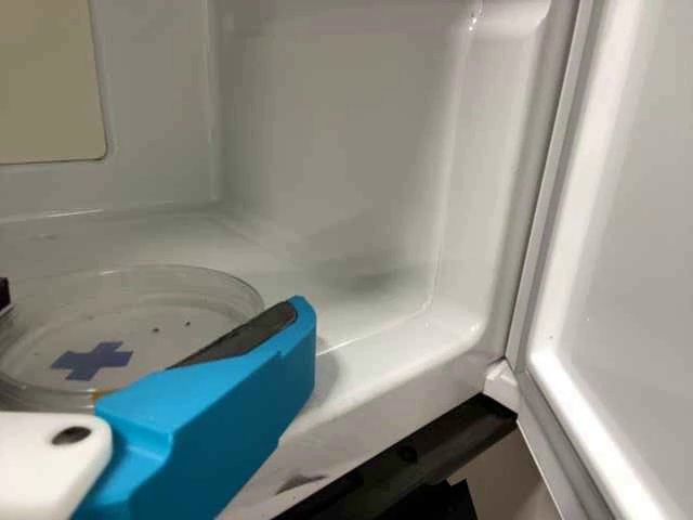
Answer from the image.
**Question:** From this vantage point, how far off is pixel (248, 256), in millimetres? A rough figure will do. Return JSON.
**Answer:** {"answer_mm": 297}

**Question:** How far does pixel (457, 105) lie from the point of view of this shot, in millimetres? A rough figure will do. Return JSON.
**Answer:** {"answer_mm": 215}

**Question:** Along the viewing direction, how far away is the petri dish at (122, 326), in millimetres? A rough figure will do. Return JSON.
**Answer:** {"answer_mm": 199}

